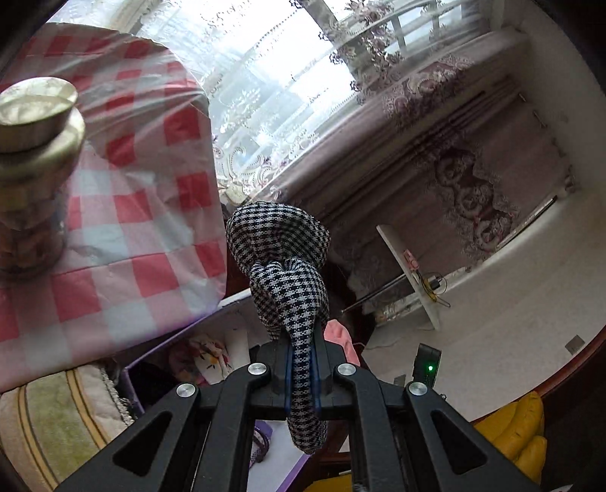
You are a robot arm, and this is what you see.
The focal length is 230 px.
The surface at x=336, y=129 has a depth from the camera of 0.95 meters.
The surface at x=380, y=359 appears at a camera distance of 1.45 meters.
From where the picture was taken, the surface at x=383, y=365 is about 1.38 meters away.
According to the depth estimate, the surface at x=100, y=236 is 0.21 meters from the camera.
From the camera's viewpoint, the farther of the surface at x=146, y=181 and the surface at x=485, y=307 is the surface at x=485, y=307.
